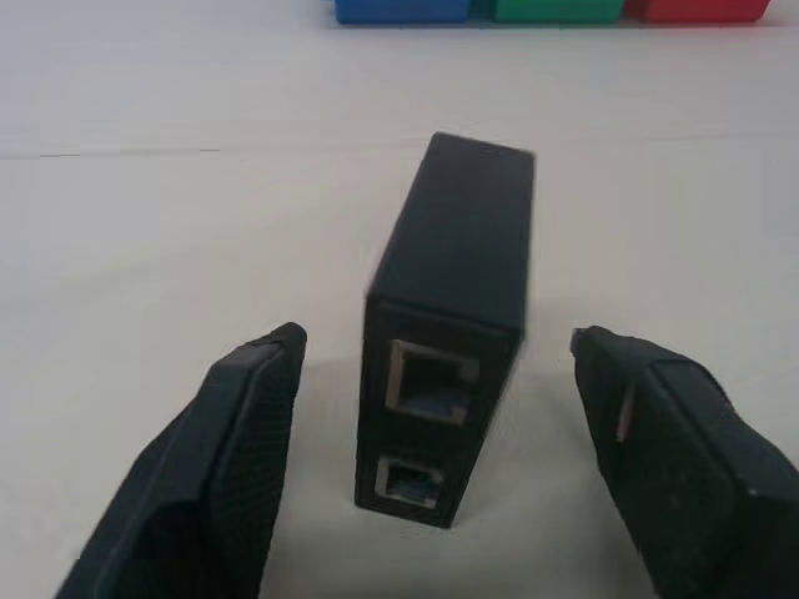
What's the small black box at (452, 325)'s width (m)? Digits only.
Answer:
0.021
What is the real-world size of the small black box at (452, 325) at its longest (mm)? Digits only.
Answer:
75
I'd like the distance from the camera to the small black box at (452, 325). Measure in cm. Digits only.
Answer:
6.4
